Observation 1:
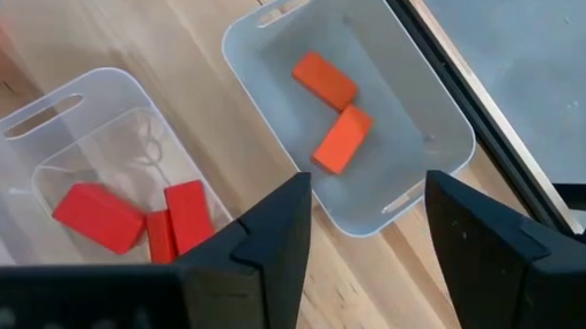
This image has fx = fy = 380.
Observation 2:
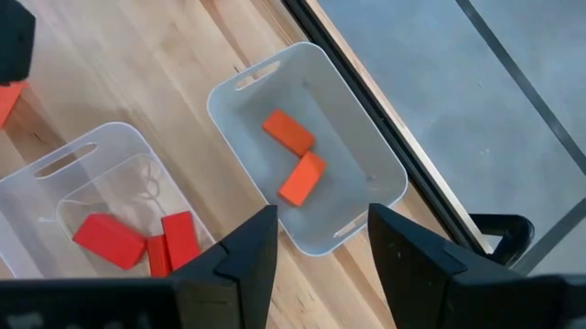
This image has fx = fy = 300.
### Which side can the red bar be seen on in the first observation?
Left

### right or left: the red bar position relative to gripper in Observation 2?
Left

